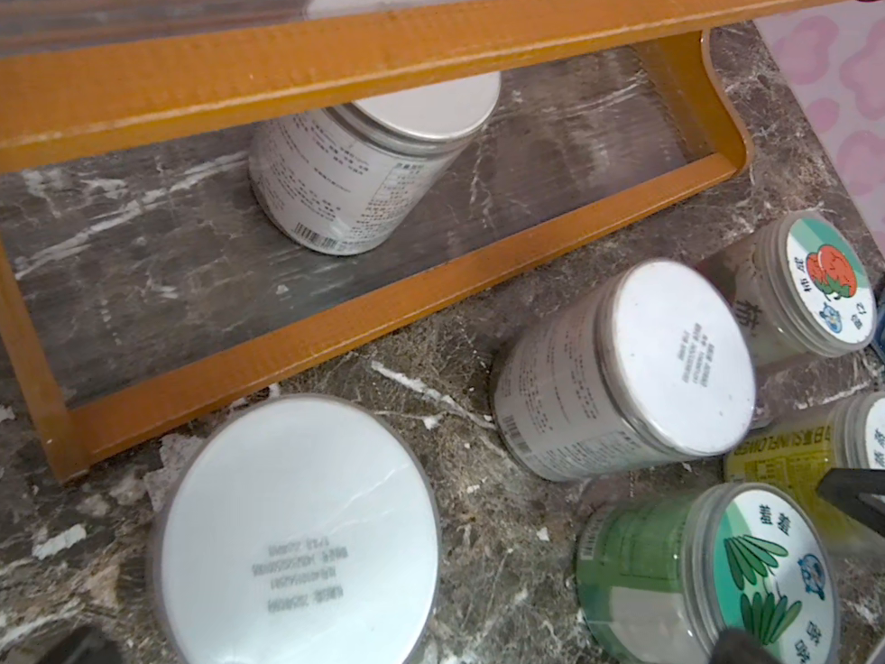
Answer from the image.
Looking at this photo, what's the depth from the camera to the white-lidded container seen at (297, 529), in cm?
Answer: around 17.7 cm
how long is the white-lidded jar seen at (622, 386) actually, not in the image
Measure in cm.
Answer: around 12.5 cm
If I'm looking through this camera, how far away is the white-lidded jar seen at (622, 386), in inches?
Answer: around 10.0 in
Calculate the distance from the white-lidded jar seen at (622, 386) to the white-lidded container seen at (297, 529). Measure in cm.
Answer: around 14.7 cm
